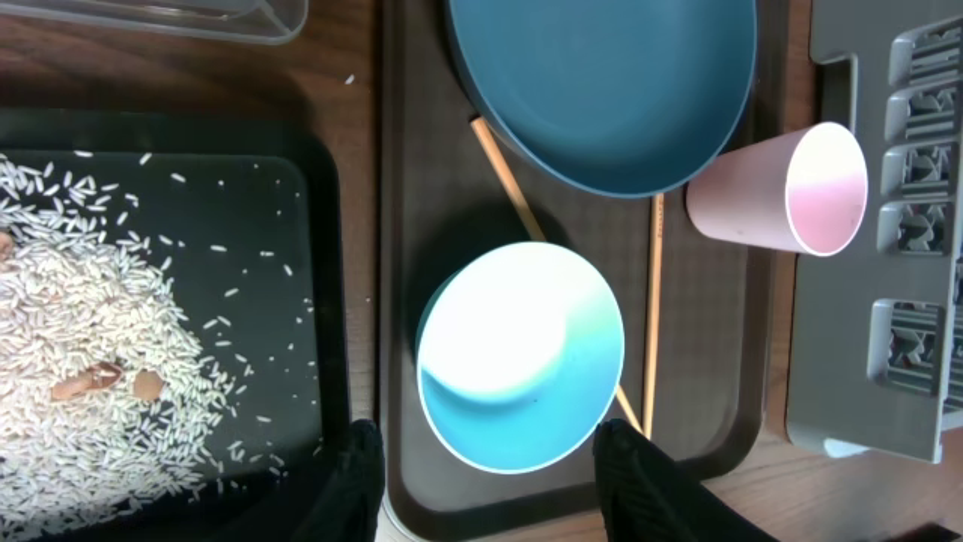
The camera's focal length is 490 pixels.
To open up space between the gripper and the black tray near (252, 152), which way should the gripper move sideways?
right
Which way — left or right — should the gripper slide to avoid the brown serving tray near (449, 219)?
right
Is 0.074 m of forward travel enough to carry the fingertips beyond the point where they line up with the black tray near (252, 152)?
No
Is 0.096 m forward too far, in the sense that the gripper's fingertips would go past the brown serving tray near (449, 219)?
No
